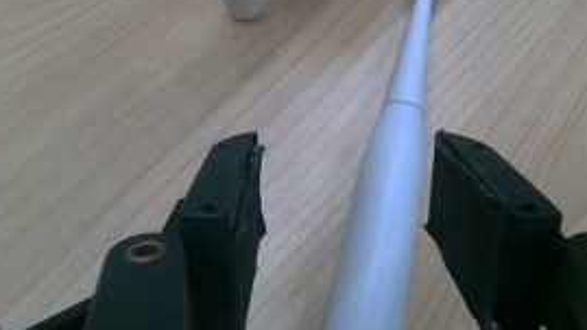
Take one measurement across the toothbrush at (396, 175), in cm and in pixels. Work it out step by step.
Real size ≈ 2.2 cm
Edge pixels: (361, 168), (421, 180)
Size in the image = sqrt((421 - 361)^2 + (180 - 168)^2) = 61 px
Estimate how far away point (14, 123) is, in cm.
19.6
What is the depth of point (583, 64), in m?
0.20
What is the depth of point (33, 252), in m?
0.18
